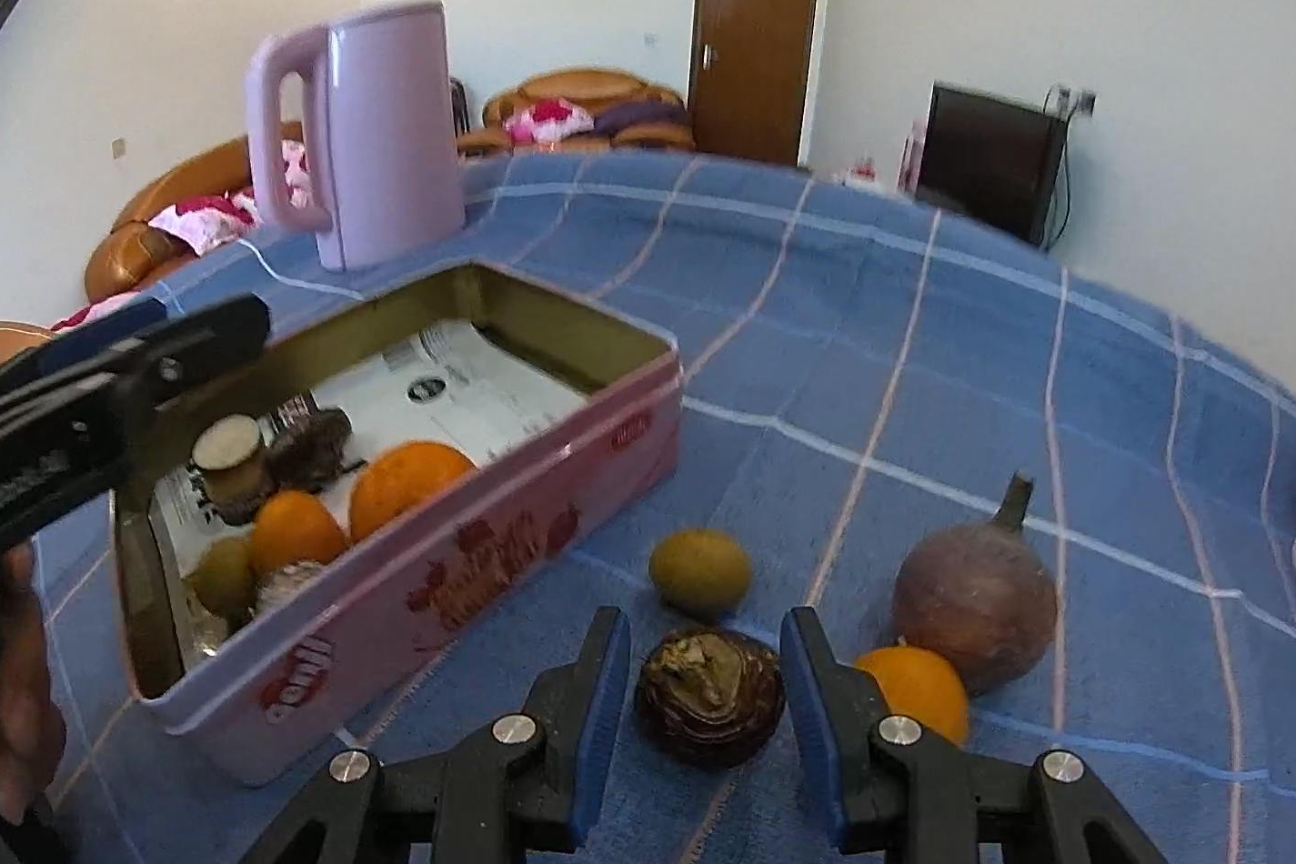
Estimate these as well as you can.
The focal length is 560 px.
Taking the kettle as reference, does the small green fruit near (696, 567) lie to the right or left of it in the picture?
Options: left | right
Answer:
right
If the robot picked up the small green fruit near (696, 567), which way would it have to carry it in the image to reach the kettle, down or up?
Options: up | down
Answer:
up
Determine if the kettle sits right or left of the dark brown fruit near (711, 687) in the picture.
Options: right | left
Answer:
left
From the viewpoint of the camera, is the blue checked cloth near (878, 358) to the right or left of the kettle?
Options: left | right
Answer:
right
